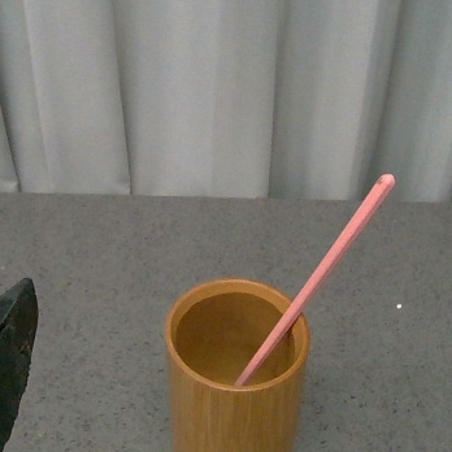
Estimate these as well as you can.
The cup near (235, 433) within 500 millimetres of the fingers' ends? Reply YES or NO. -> YES
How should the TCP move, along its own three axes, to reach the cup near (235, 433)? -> right: 12 millimetres, down: 187 millimetres, forward: 94 millimetres
